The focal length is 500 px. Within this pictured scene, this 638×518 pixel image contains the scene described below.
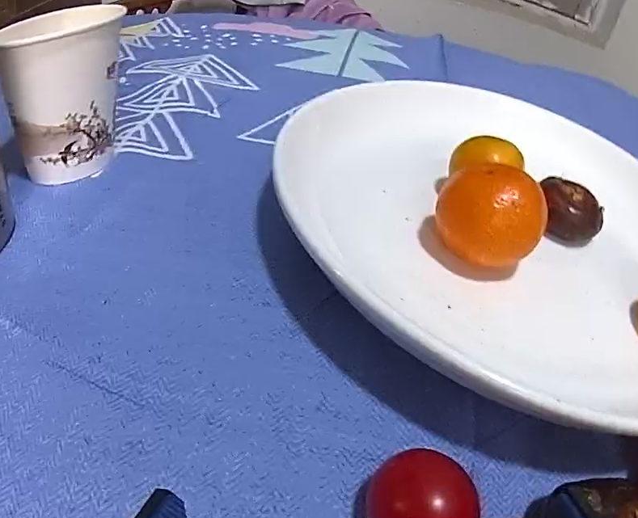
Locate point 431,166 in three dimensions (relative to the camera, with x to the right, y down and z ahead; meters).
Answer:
(0.061, -0.053, 0.271)

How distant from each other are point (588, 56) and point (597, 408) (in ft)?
4.571

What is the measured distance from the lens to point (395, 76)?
1.266 feet

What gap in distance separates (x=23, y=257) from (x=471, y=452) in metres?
0.201

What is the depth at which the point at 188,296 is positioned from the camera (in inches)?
7.37

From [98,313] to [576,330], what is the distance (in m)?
0.194

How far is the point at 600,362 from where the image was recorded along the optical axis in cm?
17.7

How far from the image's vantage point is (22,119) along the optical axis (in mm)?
210

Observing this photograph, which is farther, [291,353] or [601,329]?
[601,329]

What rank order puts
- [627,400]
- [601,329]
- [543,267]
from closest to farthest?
[627,400] → [601,329] → [543,267]

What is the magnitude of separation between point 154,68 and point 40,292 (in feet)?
0.762

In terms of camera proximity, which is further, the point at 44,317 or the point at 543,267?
the point at 543,267

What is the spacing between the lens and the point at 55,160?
0.228 meters

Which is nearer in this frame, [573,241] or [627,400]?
[627,400]

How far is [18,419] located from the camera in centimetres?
13.9

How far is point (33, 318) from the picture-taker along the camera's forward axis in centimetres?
17.1

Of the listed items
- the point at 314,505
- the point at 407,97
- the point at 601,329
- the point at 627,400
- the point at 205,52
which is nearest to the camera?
the point at 314,505

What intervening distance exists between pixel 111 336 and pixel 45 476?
0.057 m

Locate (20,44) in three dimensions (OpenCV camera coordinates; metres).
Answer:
(-0.133, -0.103, 0.179)

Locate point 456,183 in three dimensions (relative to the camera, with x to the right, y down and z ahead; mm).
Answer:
(55, -32, 199)

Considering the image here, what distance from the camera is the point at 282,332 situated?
179 mm

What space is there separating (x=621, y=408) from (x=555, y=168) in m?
0.186

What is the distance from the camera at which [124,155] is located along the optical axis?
10.30 inches
